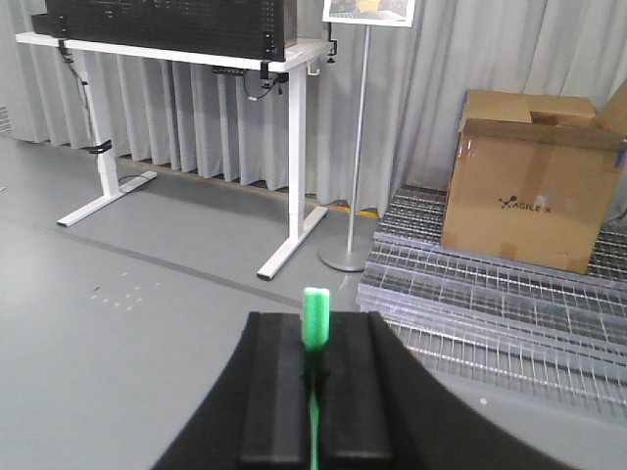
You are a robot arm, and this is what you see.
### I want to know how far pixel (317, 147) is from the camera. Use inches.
94.5 inches

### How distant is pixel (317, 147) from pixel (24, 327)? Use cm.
144.6 centimetres

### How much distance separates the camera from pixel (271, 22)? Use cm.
152.6 centimetres

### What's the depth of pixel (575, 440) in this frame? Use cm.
133.2 centimetres

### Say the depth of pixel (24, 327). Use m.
1.646 metres

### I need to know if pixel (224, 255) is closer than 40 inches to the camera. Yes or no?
no

